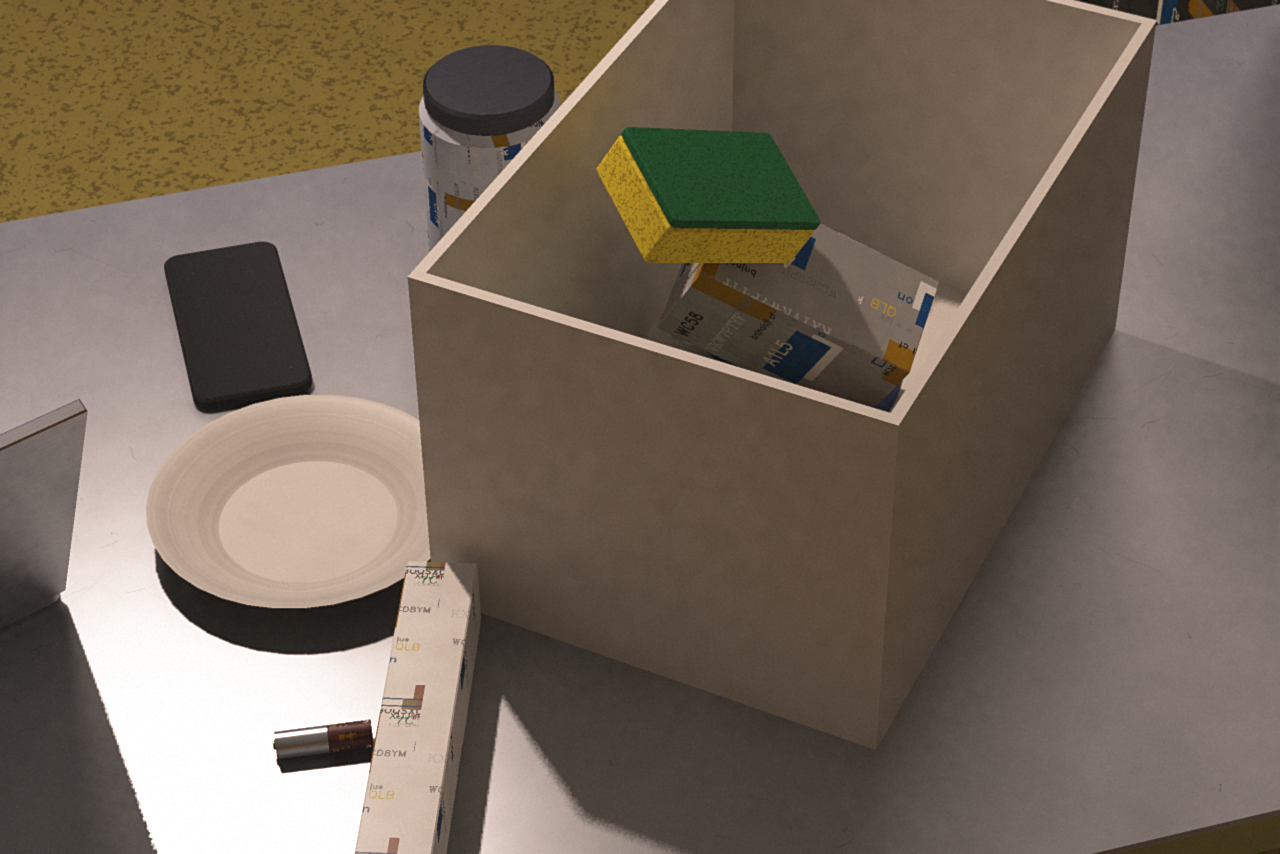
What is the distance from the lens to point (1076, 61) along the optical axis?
155.7 cm

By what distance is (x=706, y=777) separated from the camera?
139.8 cm

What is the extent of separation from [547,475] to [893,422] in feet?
0.689

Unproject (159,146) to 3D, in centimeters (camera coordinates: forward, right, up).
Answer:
(294.6, -51.4, 30.0)

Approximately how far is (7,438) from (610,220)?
0.396 m

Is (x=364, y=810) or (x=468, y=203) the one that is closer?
(x=364, y=810)

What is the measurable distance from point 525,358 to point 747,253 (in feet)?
0.521

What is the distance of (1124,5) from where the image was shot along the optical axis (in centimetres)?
289.2

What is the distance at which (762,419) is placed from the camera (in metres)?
1.305

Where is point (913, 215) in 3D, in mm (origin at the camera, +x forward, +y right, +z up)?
(1677, 167, 129)

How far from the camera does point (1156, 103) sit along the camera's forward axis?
185.1 cm

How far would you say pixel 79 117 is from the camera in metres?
2.989

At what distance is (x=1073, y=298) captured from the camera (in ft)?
5.034

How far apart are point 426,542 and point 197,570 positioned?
0.125 metres

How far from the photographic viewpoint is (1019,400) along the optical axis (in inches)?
58.40

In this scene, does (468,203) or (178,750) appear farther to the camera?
(468,203)

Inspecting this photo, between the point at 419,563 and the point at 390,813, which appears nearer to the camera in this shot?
the point at 390,813
